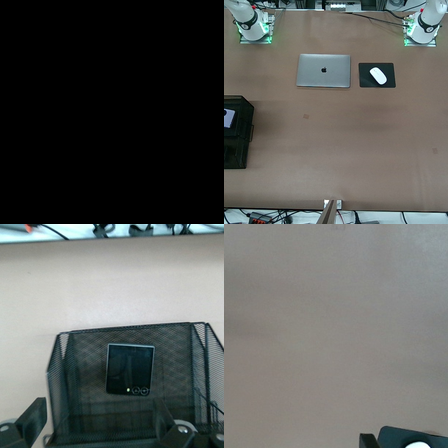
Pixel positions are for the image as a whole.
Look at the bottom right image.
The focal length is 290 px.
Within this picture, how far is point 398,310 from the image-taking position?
0.51 m

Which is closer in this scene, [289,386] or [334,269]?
[334,269]

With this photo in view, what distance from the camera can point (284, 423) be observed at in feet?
1.84

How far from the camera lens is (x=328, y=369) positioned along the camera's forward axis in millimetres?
534

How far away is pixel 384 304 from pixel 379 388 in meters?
0.16

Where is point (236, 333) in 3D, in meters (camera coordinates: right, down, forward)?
(-0.179, -0.004, 0.495)

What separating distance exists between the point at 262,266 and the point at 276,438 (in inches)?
13.56

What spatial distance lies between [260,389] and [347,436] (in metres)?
0.20

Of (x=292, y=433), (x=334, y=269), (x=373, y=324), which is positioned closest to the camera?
(x=334, y=269)

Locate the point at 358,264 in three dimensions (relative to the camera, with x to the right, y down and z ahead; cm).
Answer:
(3.6, -11.8, 48.1)

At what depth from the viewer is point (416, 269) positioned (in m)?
0.49

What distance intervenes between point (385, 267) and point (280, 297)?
182 millimetres

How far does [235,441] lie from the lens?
0.56m

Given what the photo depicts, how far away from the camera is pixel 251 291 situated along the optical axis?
1.559 feet

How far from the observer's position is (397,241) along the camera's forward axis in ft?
1.56

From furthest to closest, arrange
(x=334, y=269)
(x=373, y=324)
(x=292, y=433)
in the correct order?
(x=292, y=433), (x=373, y=324), (x=334, y=269)

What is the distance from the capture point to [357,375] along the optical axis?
544 millimetres

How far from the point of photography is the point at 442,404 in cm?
58.0

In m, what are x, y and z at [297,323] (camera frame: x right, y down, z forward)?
(-0.070, -0.022, 0.501)

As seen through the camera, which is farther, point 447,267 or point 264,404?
point 264,404

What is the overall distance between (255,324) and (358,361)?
199 mm

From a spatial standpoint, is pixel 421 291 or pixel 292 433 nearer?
pixel 421 291

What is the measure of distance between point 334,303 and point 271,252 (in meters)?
0.14
